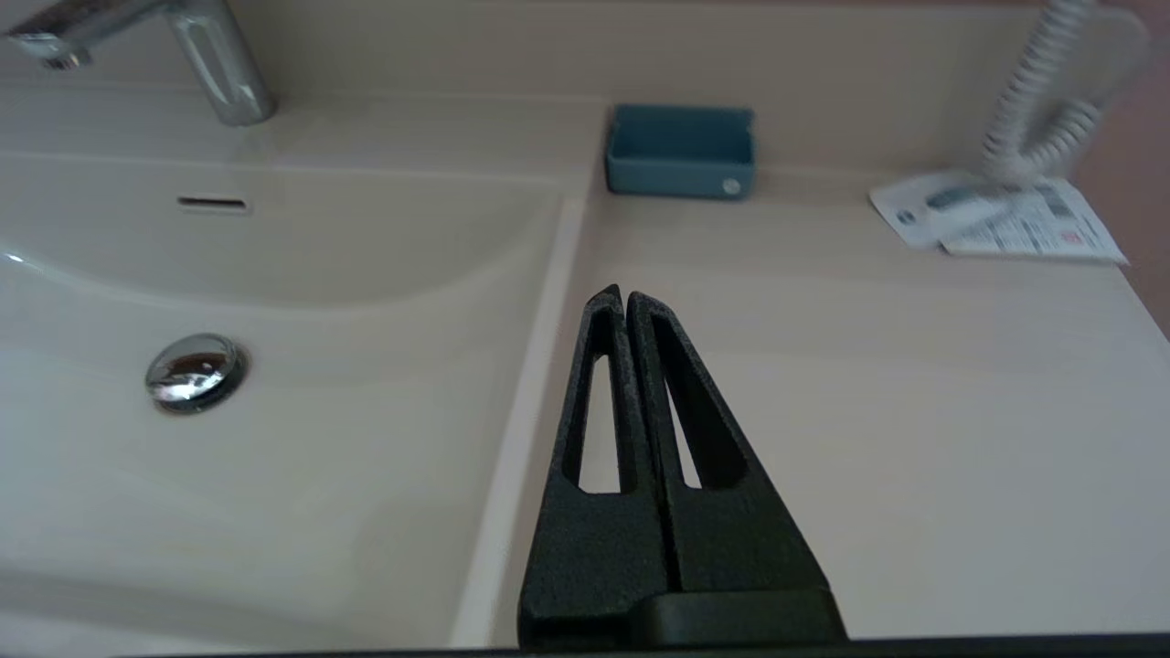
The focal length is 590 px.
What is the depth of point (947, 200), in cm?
45.3
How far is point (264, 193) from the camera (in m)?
0.46
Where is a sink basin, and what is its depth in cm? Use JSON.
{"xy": [258, 524], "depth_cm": 36.6}
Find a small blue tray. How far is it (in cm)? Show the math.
Location: (680, 153)
Edges: (679, 196), (682, 107)
Apparent size = √((682 - 679)² + (196 - 107)²) = 89 px
Actual size ≈ 7.1 cm
Distance = focal length × actual size / apparent size = 590 × 7.1 / 89 = 47.1 cm
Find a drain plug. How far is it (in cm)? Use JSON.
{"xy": [196, 371], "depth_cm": 44.8}
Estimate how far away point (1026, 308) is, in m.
0.40
